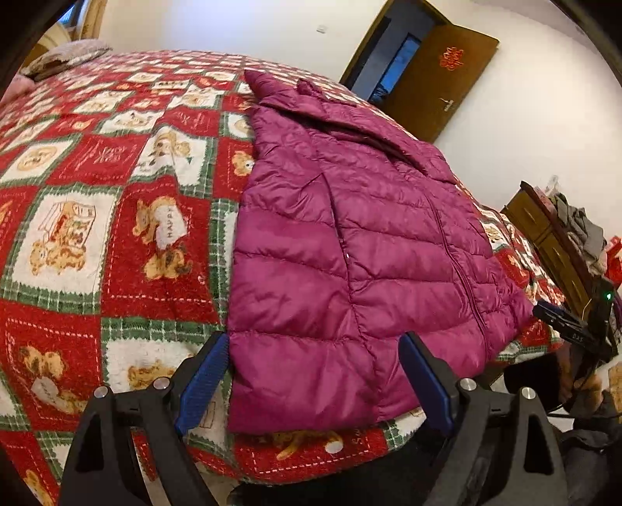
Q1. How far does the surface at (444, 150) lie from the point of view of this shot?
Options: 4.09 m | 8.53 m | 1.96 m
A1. 1.96 m

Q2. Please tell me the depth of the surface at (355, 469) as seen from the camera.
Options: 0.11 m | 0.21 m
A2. 0.11 m

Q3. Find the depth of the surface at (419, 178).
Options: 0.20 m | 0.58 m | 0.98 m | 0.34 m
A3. 0.34 m

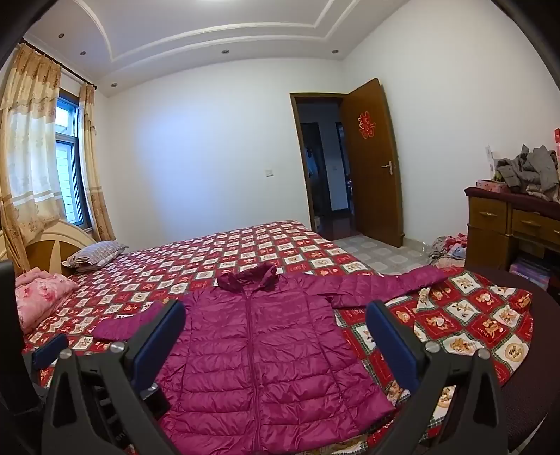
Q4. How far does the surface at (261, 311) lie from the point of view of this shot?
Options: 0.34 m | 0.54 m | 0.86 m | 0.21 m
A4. 0.54 m

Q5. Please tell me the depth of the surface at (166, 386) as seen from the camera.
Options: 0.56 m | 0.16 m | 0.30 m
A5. 0.30 m

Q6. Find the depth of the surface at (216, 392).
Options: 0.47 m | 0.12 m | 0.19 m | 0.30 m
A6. 0.30 m

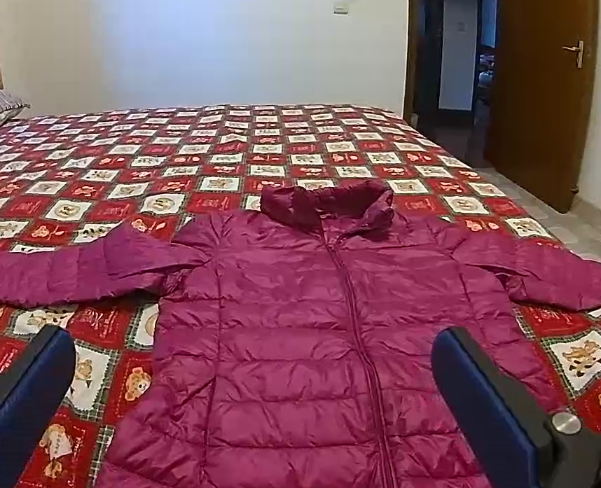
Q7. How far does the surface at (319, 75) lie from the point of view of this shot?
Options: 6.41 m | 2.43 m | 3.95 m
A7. 2.43 m

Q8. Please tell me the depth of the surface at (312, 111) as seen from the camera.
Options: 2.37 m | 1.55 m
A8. 1.55 m

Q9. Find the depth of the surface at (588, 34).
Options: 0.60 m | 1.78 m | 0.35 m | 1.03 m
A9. 1.78 m

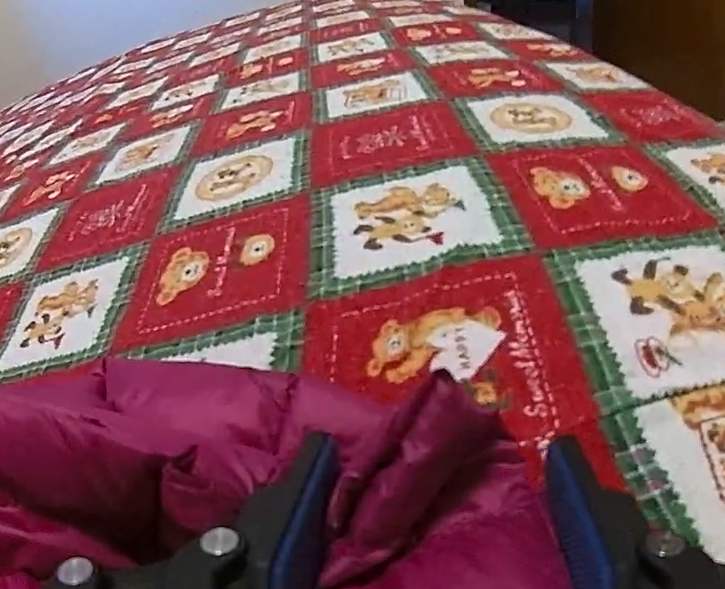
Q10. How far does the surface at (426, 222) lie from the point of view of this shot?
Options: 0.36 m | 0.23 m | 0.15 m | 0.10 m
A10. 0.23 m

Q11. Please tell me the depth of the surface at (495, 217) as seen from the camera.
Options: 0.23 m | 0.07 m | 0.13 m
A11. 0.23 m

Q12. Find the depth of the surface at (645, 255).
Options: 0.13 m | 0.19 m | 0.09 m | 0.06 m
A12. 0.19 m

